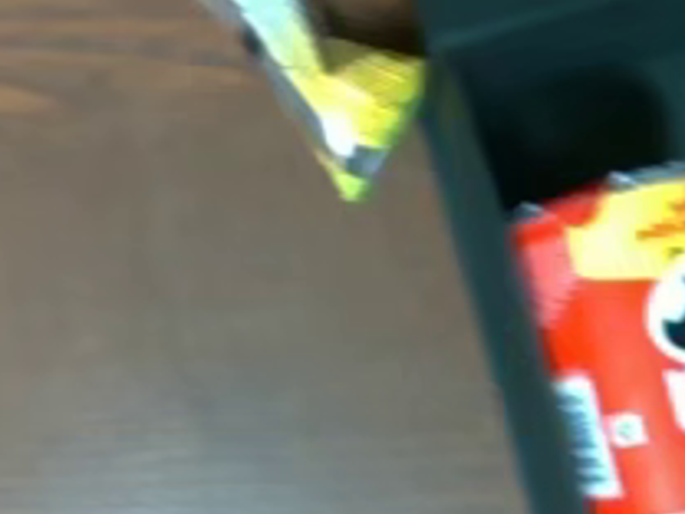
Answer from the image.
If you measured from the camera, would point (442, 331) or point (538, 261) be closer?
Answer: point (538, 261)
Which lies at the greater depth: point (558, 439) or point (159, 347)?
Answer: point (159, 347)
Checking: how far is point (515, 443) from my camera right now? (in cm)
Answer: 37.4
Please give distance of point (558, 439) from point (538, 261). (in cm)
Answer: 5.3
